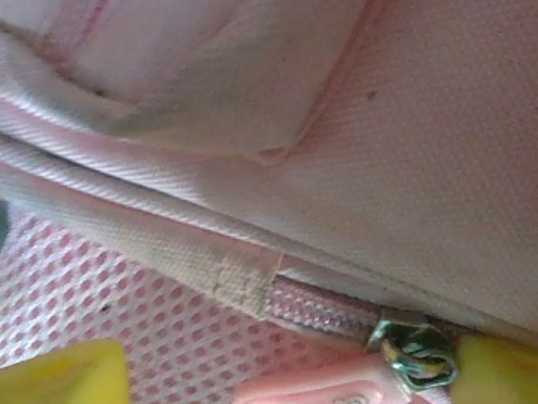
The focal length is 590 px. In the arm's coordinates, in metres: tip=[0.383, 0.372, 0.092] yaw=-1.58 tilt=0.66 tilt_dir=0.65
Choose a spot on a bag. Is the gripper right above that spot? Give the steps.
Bag: pixel (239, 38)
Spot straight below the gripper: (289, 369)
Gap right in the picture: about 0.000 m
Gap up in the picture: about 0.051 m
Picture right, in the arm's axes = (cos(yaw), sin(yaw)) = (cos(-1.58), sin(-1.58)) = (-0.009, -1.000)
Picture up, in the arm's axes = (-sin(yaw), cos(yaw)) = (1.000, -0.009)
Move = gap right * picture right + gap up * picture up = 0.000 * (-0.009, -1.000) + 0.051 * (1.000, -0.009) = (0.051, 0.000) m
New position = tip + move = (0.383, 0.372) + (0.051, 0.000) = (0.434, 0.372) m
Distance to move = sqrt(0.051^2 + 0.000^2) = 0.051 m
Lined up (within 0.02 m)? 0.051 >= 0.02, so no
